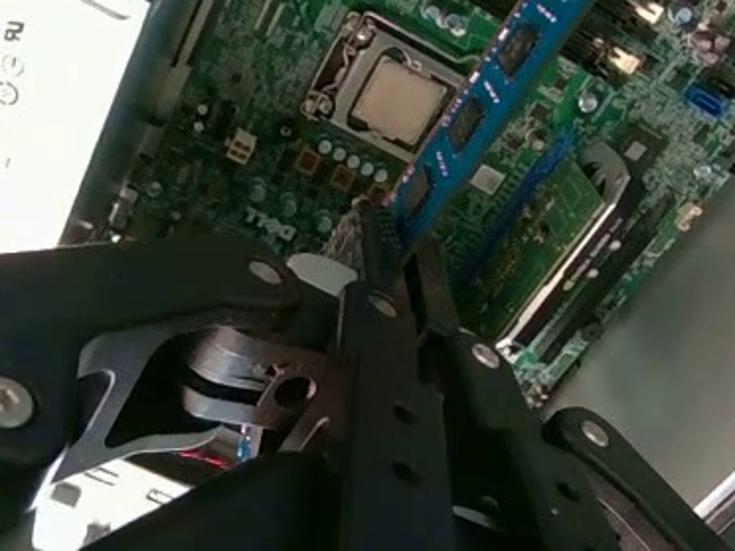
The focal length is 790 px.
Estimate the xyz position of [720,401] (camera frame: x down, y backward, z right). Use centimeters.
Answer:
(5.2, -32.7, 14.5)

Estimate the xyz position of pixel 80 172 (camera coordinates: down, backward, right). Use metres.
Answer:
(-0.029, -0.220, -0.082)

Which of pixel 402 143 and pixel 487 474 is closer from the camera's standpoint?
pixel 487 474

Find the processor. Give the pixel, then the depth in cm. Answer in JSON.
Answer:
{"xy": [396, 93], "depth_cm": 35.0}

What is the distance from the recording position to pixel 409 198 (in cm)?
16.5

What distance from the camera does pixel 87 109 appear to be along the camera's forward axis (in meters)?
0.211

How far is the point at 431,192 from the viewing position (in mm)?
160

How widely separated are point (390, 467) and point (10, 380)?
4.1cm

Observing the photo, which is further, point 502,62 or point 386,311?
point 502,62

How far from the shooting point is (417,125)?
357 millimetres

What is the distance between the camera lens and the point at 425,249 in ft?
0.509

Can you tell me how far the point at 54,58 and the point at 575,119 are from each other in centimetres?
23.8

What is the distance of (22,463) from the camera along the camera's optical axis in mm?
70

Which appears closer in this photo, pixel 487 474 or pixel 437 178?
pixel 487 474

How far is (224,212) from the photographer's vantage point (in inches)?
14.99

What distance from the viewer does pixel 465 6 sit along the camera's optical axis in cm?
33.7

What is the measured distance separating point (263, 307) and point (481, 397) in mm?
35

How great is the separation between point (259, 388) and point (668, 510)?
0.061 m
